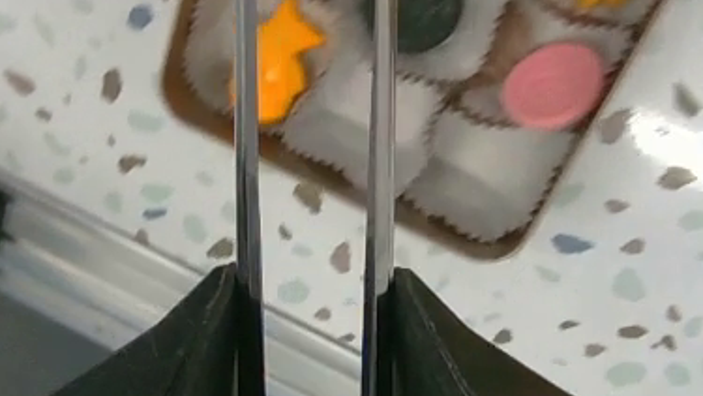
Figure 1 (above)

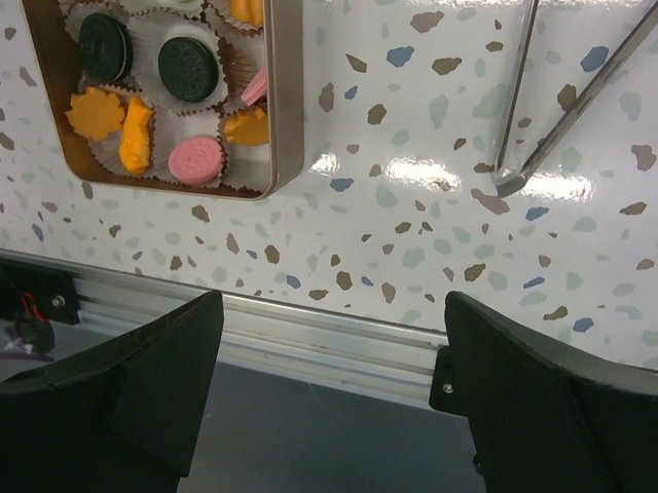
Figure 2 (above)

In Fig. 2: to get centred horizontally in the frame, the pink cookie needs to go right.
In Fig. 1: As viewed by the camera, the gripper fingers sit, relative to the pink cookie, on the left.
